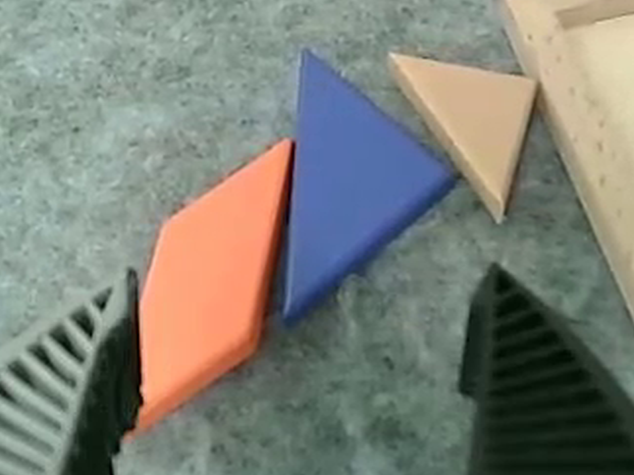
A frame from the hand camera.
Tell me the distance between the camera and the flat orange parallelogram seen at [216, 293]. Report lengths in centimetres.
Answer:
17.5 centimeters.
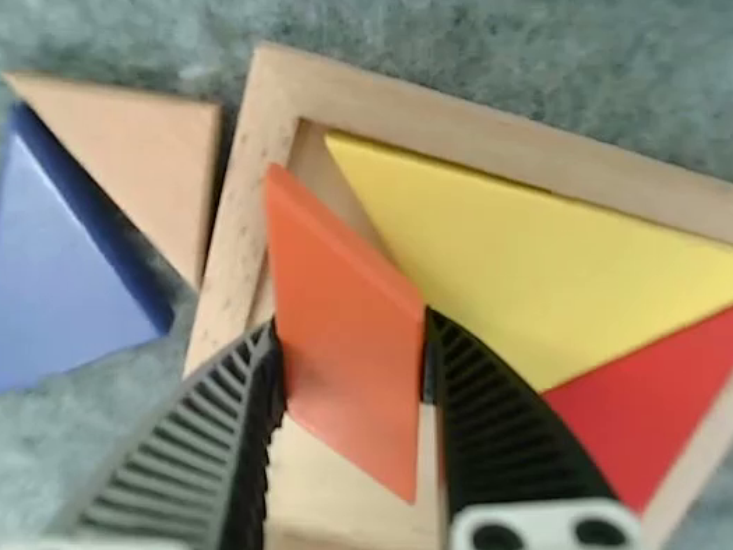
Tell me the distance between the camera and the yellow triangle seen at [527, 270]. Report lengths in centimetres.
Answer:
11.9 centimeters.
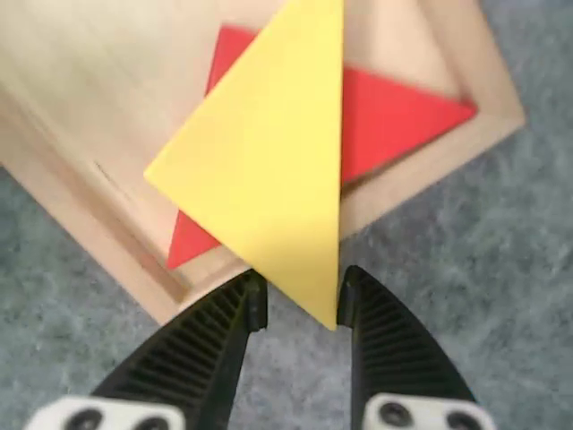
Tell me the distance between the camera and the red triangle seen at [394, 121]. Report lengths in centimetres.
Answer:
11.7 centimeters.
